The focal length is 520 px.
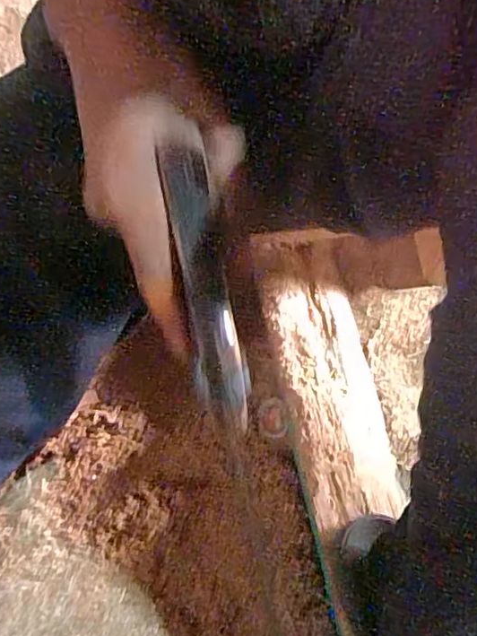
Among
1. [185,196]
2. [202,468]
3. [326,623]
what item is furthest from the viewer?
[202,468]

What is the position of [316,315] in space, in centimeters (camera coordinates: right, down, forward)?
(8.2, -0.2, 53.9)

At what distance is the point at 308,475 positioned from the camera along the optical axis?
45.9 cm

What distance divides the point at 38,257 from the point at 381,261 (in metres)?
0.359

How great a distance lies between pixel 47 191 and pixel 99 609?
36.0 cm

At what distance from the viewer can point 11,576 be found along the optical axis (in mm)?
465

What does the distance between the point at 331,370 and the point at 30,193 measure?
0.304 metres

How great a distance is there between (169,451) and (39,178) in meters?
0.269

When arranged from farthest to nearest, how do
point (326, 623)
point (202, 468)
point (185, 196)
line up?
1. point (202, 468)
2. point (326, 623)
3. point (185, 196)

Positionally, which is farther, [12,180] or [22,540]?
[22,540]

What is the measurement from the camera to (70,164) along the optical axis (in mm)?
435

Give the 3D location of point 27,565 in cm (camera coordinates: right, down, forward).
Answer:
(-19.2, 22.6, 47.0)

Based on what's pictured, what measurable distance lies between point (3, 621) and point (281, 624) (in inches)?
9.66

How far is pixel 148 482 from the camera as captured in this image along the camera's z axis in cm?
50.7

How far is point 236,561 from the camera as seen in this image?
46.3 cm

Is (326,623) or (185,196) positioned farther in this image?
(326,623)

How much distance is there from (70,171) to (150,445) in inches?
10.25

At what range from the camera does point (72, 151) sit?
1.423 ft

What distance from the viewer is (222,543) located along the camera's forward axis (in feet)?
1.556

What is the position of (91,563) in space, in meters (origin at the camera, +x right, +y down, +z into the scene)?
(-0.135, 0.228, 0.473)

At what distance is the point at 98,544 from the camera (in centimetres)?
48.0

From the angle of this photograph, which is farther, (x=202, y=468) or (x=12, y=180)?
(x=202, y=468)

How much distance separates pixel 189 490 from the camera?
19.70 inches
